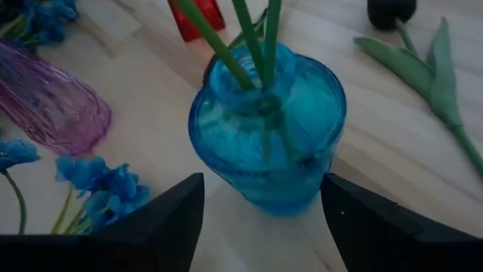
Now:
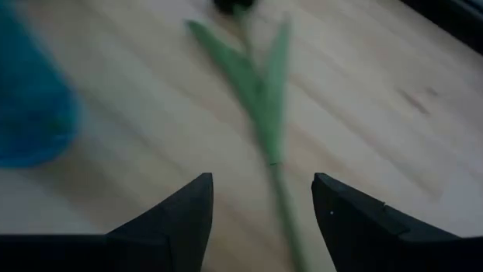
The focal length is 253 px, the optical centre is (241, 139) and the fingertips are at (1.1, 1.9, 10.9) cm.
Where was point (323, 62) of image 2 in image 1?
out of view
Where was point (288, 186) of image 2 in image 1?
[471, 141]
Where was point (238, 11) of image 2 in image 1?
[400, 24]
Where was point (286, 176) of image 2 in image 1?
[470, 135]
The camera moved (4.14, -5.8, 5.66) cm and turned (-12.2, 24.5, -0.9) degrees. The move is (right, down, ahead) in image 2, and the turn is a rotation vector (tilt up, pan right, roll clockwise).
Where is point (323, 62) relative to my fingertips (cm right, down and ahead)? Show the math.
Match in image 1: out of view, so can't triangulate
Depth by eye ≈ 17.0 cm
Right of the camera = (x - centre x) · depth / focal length = (323 - 241) · 17.0 / 253 = 5.5 cm
Down from the camera = (y - centre y) · depth / focal length = (62 - 139) · 17.0 / 253 = -5.2 cm
Offset = (right, down, depth) - fingertips = (5.5, -5.2, 17.0) - (1.1, 1.9, 10.9) = (4.4, -7.1, 6.1) cm
Between the fingers? no
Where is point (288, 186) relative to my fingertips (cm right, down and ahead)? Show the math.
Match in image 1: (471, 141)
Lens distortion: small
Corrected for the turn = (471, 141) rotated by (12.2, -24.5, 0.9) degrees = (324, 94)
Parallax in y = 94 - 186 = -92 px
Pixels from centre = 94 - 139 = -45 px
Depth = (focal length · move down - pixels from centre · move ahead) / parallax = (253 · (-5.8) - (-45) · 5.66) / (-92) = (-1467.4 - (-254.7)) / (-92) = -1212.7 / (-92) = 13.2 cm
Right of the camera = (x - centre x) · depth / focal length = (288 - 241) · 13.2 / 253 = 2.5 cm
Down from the camera = (y - centre y) · depth / focal length = (186 - 139) · 13.2 / 253 = 2.5 cm
Offset = (right, down, depth) - fingertips = (2.5, 2.5, 13.2) - (1.1, 1.9, 10.9) = (1.4, 0.6, 2.3) cm
Between the fingers? no
